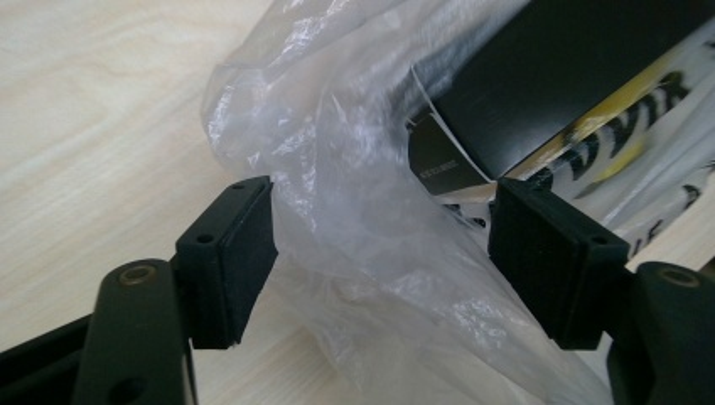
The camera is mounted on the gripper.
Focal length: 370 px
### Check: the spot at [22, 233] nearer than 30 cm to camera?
yes

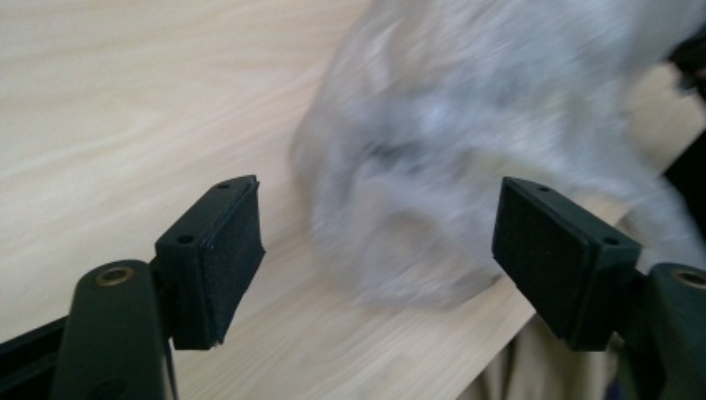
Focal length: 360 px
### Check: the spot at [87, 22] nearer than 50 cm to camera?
yes

